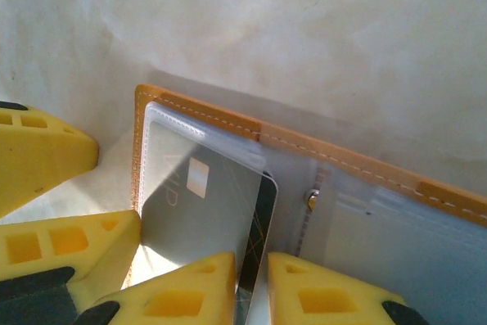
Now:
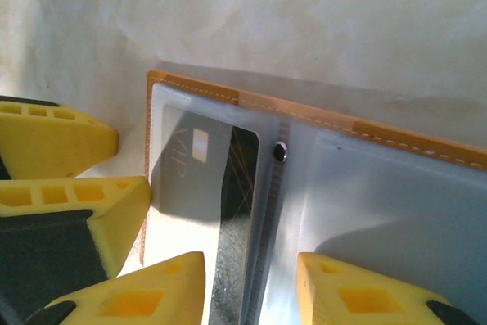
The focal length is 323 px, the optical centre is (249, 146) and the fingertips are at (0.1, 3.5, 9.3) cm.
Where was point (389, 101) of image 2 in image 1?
[444, 157]
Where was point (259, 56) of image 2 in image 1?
[280, 81]
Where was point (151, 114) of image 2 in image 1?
[142, 136]
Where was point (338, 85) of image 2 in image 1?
[380, 130]
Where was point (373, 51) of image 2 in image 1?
[430, 94]
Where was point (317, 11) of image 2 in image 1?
[361, 36]
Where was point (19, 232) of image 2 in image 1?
out of view
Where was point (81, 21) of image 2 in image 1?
[55, 7]
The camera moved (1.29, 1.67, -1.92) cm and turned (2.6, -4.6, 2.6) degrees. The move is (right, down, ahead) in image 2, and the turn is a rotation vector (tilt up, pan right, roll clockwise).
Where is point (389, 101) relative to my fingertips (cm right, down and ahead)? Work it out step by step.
Same point in image 1: (444, 157)
Lens distortion: small
Without the rotation = (444, 157) rotated by (-2.6, 4.6, -2.6) degrees = (482, 163)
Shift in x = 482 - 389 = 93 px
Pixels from centre = 482 - 249 = 233 px
Depth = (focal length * move right - pixels from centre * move ahead) / shift = (323 * 1.29 - 233 * (-1.92)) / 93 = (416.67 - (-447.36)) / 93 = 864.03 / 93 = 9.3 cm
Right of the camera = (x - centre x) * depth / focal length = (389 - 249) * 9.3 / 323 = 4.0 cm
Down from the camera = (y - centre y) * depth / focal length = (101 - 146) * 9.3 / 323 = -1.3 cm
Offset = (right, down, depth) - fingertips = (4.0, -1.3, 9.3) - (0.1, 3.5, 9.3) = (3.9, -4.8, 0.0) cm
Between the fingers? no
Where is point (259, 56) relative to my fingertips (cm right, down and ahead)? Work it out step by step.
Same point in image 1: (280, 81)
Lens distortion: small
Without the rotation = (280, 81) rotated by (-2.6, 4.6, -2.6) degrees = (303, 94)
Shift in x = 303 - 259 = 44 px
Pixels from centre = 303 - 249 = 54 px
Depth = (focal length * move right - pixels from centre * move ahead) / shift = (323 * 1.29 - 54 * (-1.92)) / 44 = (416.67 - (-103.68)) / 44 = 520.35 / 44 = 11.8 cm
Right of the camera = (x - centre x) * depth / focal length = (259 - 249) * 11.8 / 323 = 0.4 cm
Down from the camera = (y - centre y) * depth / focal length = (56 - 146) * 11.8 / 323 = -3.3 cm
Offset = (right, down, depth) - fingertips = (0.4, -3.3, 11.8) - (0.1, 3.5, 9.3) = (0.3, -6.8, 2.5) cm
Between the fingers? no
